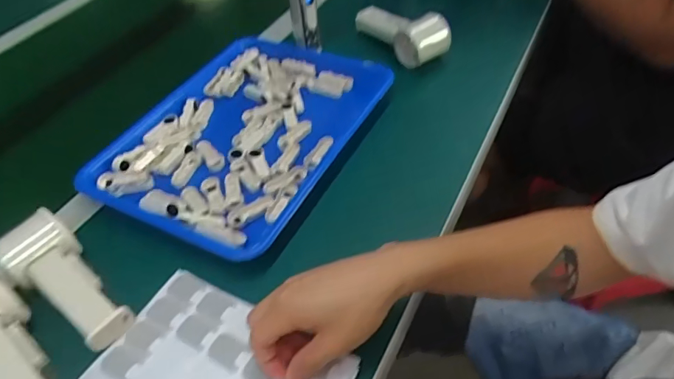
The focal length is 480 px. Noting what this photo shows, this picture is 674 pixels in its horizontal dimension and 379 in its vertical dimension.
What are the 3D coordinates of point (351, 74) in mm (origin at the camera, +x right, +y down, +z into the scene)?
(20, -156, 655)

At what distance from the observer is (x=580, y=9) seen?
86.5 centimetres

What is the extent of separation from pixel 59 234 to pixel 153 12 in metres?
0.793

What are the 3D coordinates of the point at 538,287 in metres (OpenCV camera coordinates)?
(0.167, 0.081, 0.398)

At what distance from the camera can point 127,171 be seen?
0.528m

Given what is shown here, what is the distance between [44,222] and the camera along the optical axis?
446 millimetres

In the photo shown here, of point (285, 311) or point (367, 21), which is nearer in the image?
point (285, 311)

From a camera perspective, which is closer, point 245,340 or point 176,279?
point 245,340

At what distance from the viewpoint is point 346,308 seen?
0.349m

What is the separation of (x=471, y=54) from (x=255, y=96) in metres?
0.336

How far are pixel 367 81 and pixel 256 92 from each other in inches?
5.83

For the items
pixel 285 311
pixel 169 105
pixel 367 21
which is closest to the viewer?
pixel 285 311

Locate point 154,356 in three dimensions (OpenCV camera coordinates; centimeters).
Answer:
(-15.3, 14.0, 40.4)

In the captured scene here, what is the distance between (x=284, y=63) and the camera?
0.671 meters

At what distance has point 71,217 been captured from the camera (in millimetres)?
512

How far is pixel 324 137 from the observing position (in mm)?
573

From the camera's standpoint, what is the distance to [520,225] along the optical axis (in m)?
0.412

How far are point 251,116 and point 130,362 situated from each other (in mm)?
317

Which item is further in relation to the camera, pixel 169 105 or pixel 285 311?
pixel 169 105

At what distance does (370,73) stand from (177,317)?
397 mm

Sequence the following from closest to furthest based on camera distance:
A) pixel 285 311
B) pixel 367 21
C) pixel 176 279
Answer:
pixel 285 311
pixel 176 279
pixel 367 21

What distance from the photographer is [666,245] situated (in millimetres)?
360

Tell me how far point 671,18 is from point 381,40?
1.362 feet
